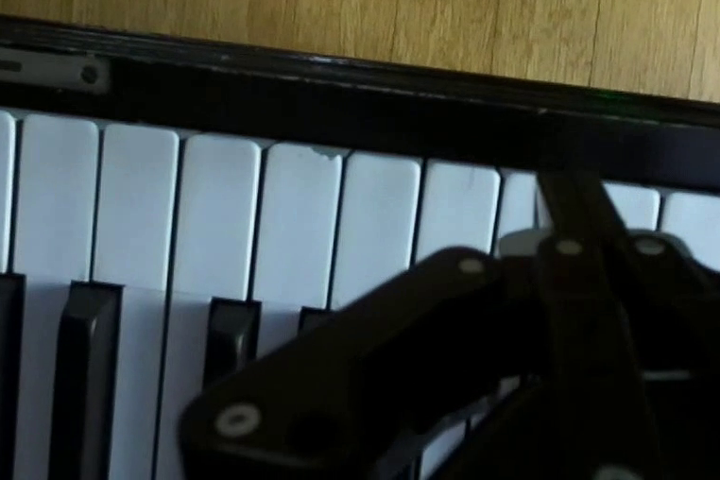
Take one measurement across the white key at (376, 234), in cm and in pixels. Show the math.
Real size ≈ 2.2 cm
Opposite edges: (339, 230), (413, 239)
Apparent size = sqrt((413 - 339)^2 + (239 - 230)^2) = 75 px
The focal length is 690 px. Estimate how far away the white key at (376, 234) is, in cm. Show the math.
Depth = focal length * real size / apparent size = 690 * 2.2 / 75 = 20.2 cm
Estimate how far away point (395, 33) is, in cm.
93.1
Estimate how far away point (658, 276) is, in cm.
11.8
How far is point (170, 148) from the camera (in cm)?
20.3
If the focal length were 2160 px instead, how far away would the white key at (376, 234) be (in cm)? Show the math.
Depth = focal length * real size / apparent size = 2160 * 2.2 / 75 = 63.4 cm
